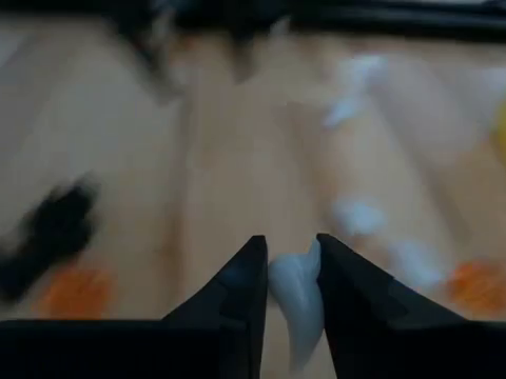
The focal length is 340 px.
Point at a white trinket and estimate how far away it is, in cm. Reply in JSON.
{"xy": [296, 290], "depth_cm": 8.6}
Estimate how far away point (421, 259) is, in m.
0.150
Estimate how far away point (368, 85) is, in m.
0.278
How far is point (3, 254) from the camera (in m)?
0.141
